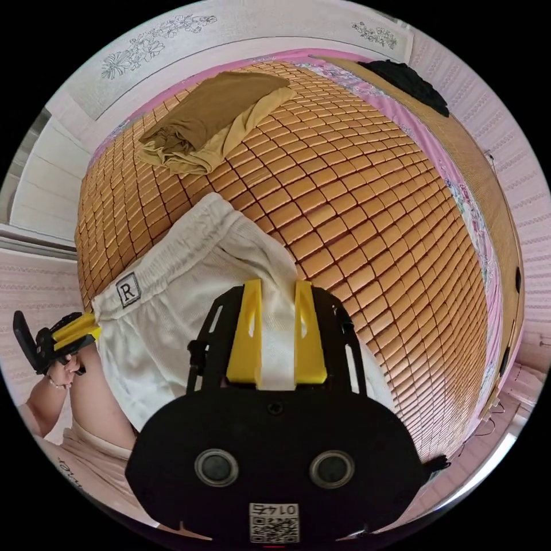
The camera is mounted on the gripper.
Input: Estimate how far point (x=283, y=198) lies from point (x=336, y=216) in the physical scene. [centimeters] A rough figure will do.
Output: 7 centimeters
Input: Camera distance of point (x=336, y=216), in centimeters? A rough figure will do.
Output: 18 centimeters
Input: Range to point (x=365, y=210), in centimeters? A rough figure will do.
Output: 18 centimeters
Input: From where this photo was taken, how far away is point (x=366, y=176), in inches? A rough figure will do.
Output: 7 inches
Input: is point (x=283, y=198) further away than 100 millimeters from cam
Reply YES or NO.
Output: YES
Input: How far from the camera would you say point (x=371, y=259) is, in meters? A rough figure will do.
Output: 0.17 meters
